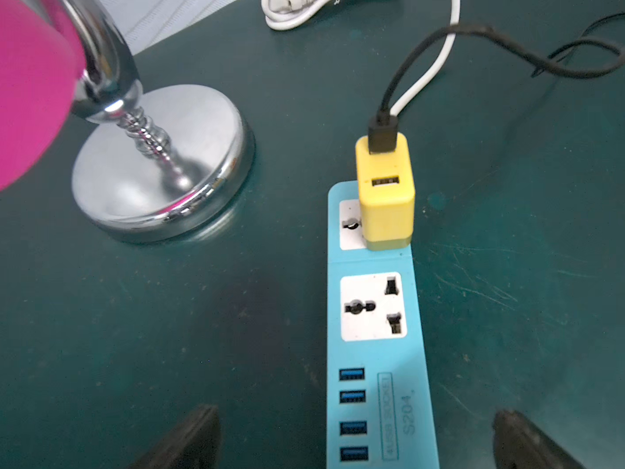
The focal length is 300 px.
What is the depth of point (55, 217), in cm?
24.7
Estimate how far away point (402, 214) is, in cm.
13.8
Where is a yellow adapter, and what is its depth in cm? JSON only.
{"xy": [385, 193], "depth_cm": 13.2}
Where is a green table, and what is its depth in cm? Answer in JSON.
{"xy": [580, 345], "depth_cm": 16.3}
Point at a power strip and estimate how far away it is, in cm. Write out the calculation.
Pixel: (378, 368)
Edge pixels: (327, 340), (423, 340)
Apparent span = 423 - 327 = 96 px
Actual span ≈ 4.7 cm
Distance from the camera = focal length · actual span / apparent span = 300 · 4.7 / 96 = 14.7 cm
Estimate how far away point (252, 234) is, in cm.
22.0
